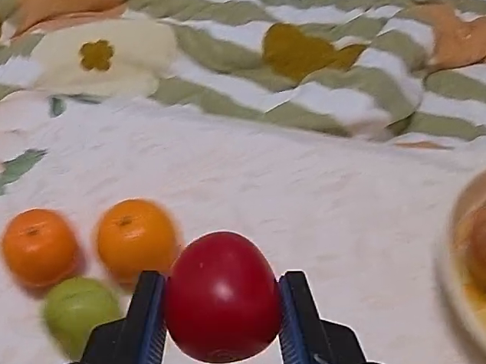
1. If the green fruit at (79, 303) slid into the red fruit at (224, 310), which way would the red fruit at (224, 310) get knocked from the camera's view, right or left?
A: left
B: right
B
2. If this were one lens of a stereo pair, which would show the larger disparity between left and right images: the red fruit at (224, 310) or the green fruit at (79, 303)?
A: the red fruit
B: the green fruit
A
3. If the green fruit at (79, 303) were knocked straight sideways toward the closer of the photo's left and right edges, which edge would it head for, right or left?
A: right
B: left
B
